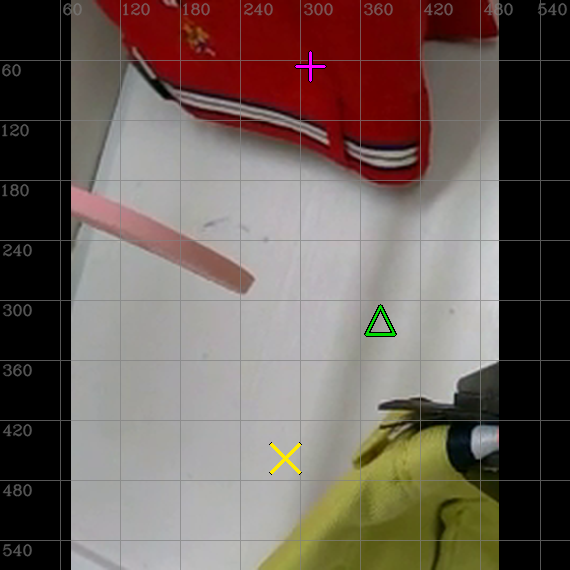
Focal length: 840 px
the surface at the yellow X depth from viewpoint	553 millimeters
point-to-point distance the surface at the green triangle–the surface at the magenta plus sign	158 millimeters
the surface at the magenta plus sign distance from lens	494 millimeters
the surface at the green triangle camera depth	539 millimeters
